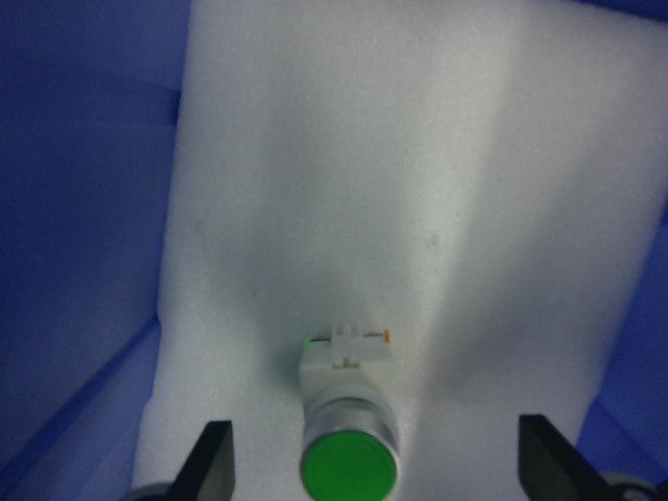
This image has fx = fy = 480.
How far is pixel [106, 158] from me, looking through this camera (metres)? Approx. 0.140m.
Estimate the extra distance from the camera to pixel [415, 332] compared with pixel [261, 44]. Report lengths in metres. Approx. 0.028m.
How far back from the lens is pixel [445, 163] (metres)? Approx. 0.196m.
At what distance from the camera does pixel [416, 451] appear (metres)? Approx. 0.226m.
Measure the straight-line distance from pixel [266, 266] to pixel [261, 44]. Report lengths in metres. Approx. 0.088m.
